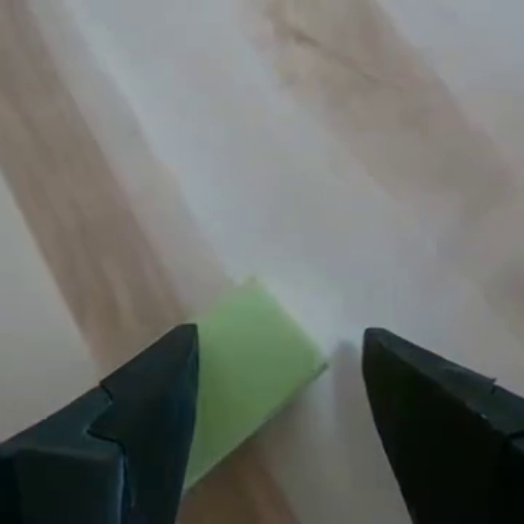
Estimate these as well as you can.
Centering the tool tip on the pale green block seen at <251, 370> calls for a sideways translation of 0.8 cm to the left.
The vertical component of the pale green block seen at <251, 370>'s offset from the gripper axis, in the wrist image, is 0.5 cm down.
